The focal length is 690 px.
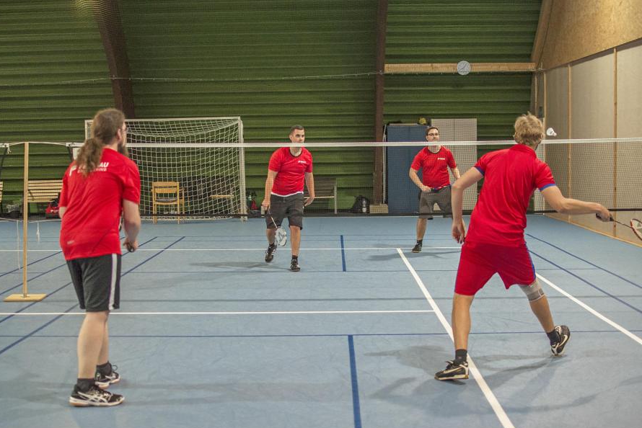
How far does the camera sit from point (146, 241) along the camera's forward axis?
1295 centimetres

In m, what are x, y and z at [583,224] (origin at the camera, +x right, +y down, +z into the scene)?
(5.48, 0.22, 14.44)

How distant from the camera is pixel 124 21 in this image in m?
16.9

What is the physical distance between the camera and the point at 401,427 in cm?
404

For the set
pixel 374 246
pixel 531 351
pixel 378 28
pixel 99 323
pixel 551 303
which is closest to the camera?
pixel 99 323

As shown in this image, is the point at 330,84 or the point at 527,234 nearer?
the point at 527,234

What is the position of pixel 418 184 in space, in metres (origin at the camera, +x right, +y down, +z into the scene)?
(1.52, -0.45, 10.73)

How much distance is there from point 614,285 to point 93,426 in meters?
6.35

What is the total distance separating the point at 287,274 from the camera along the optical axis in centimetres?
922

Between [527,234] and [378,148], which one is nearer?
[527,234]

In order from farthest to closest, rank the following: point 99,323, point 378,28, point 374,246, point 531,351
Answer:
point 378,28, point 374,246, point 531,351, point 99,323

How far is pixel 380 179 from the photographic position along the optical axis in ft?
57.9

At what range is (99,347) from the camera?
14.3ft

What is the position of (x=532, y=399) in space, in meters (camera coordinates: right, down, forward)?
(1.38, 1.21, 4.48)

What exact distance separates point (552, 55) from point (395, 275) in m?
9.56

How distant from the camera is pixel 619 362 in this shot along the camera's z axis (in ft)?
17.1

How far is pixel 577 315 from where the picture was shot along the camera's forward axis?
6729 mm

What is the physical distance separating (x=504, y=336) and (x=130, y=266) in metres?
5.83

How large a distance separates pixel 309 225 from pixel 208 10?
597cm

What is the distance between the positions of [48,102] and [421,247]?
11.6 m

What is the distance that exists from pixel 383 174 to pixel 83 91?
8.01 m

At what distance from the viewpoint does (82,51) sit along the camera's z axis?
1731cm

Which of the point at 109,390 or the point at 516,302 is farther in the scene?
the point at 516,302
